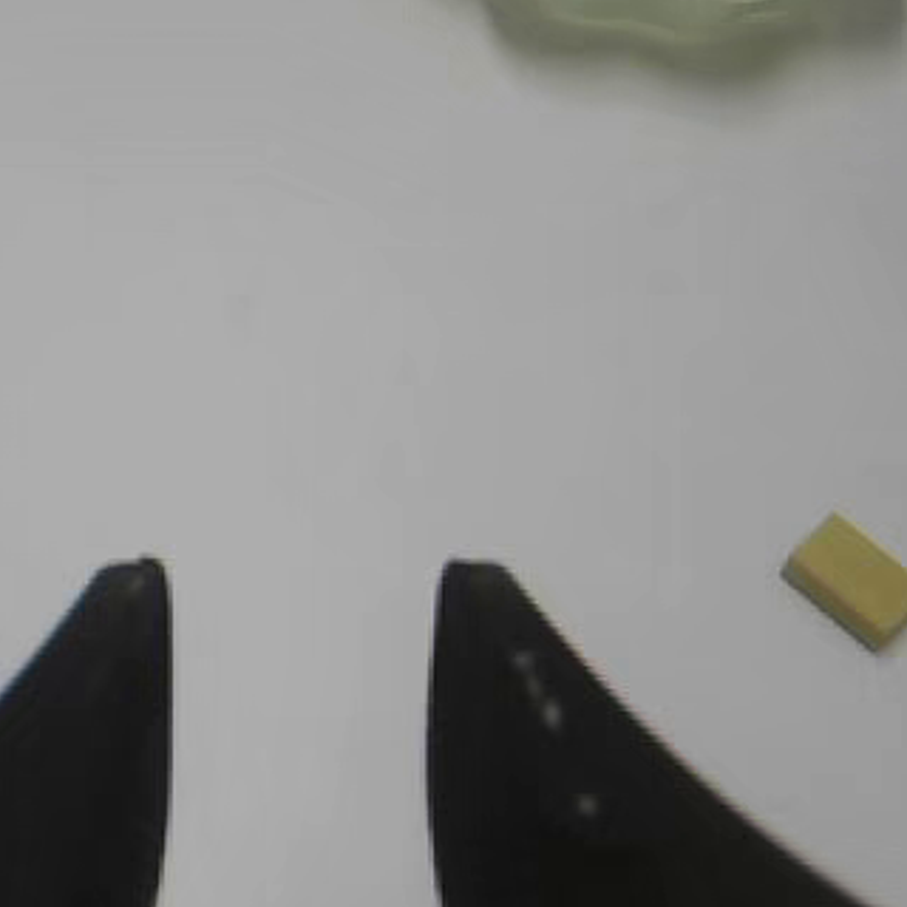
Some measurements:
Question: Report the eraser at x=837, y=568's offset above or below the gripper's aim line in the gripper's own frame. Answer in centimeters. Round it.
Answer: 13 centimeters down

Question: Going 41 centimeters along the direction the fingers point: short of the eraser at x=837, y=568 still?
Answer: nope

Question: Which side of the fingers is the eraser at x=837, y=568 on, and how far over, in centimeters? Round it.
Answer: 15 centimeters to the right

